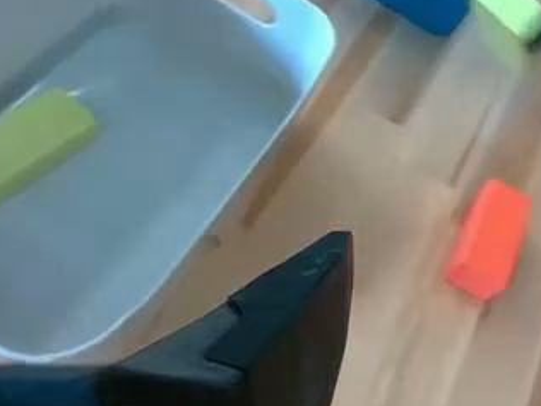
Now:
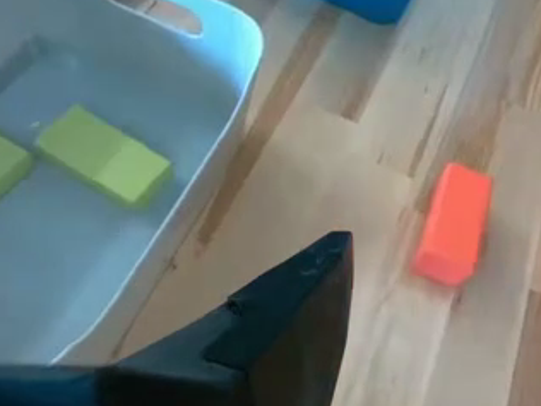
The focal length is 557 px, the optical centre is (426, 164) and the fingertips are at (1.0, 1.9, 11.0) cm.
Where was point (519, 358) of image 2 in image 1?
[539, 378]
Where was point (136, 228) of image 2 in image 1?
[189, 205]
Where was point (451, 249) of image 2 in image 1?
[485, 263]
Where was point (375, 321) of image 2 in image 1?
[404, 324]
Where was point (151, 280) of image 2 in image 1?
[197, 256]
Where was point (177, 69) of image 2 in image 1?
[242, 54]
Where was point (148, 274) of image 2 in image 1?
[196, 251]
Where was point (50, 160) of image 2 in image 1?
[116, 127]
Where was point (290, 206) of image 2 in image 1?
[331, 201]
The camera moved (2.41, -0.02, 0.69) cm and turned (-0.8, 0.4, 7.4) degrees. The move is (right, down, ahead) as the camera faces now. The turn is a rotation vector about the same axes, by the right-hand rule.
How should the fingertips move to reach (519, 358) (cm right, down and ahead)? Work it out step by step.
Same point in image 1: (539, 378)
Lens distortion: small
Corrected for the turn = (539, 378) rotated by (0.8, -0.4, -7.4) degrees = (560, 353)
Shift in x = 560 − 519 = 41 px
Pixels from centre = 560 − 426 = 134 px
Depth = (focal length × move right − pixels from centre × move ahead) / shift = (557 × 2.41 − 134 × 0.69) / 41 = (1342.37 − 92.46) / 41 = 1249.91 / 41 = 30.5 cm
Right of the camera = (x − centre x) × depth / focal length = (519 − 426) × 30.5 / 557 = 5.1 cm
Down from the camera = (y − centre y) × depth / focal length = (358 − 164) × 30.5 / 557 = 10.6 cm
From the fingertips = (right, down, depth) − fingertips = (5.1, 10.6, 30.5) − (1.0, 1.9, 11.0) = (4.1, 8.7, 19.5) cm
Is that point where the fingertips would close? no
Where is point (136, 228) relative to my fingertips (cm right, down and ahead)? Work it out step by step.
Same point in image 1: (189, 205)
Lens distortion: small
Corrected for the turn = (189, 205) rotated by (0.8, -0.4, -7.4) degrees = (191, 228)
Shift in x = 191 − 136 = 55 px
Pixels from centre = 191 − 426 = -235 px
Depth = (focal length × move right − pixels from centre × move ahead) / shift = (557 × 2.41 − (-235) × 0.69) / 55 = (1342.37 − (-162.15)) / 55 = 1504.52 / 55 = 27.4 cm
Right of the camera ≈ -14.5 cm
Down from the camera ≈ 3.2 cm
From the fingertips = (right, down, depth) − fingertips = (-14.5, 3.2, 27.4) − (1.0, 1.9, 11.0) = (-15.5, 1.3, 16.4) cm
Is that point where the fingertips would close? no
